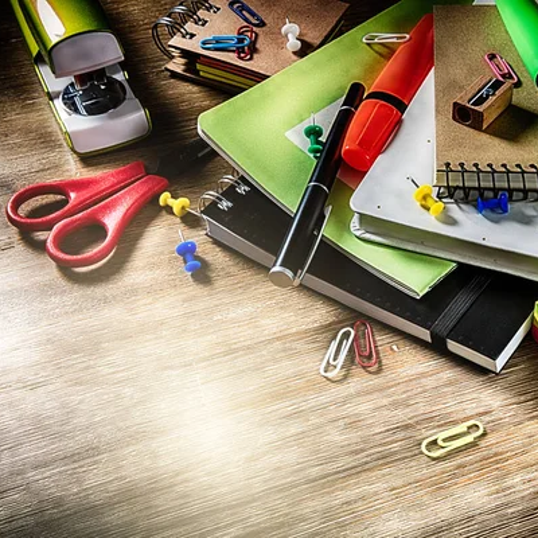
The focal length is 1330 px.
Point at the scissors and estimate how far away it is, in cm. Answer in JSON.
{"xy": [100, 203], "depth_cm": 64.9}
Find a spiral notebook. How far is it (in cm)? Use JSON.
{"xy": [431, 318], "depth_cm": 59.2}
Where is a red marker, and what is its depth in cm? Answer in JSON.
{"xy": [389, 97], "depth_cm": 64.3}
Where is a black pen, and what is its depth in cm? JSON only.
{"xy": [316, 198], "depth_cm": 61.3}
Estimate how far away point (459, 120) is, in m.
0.625
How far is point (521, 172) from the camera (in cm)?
60.6
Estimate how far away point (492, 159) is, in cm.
60.9
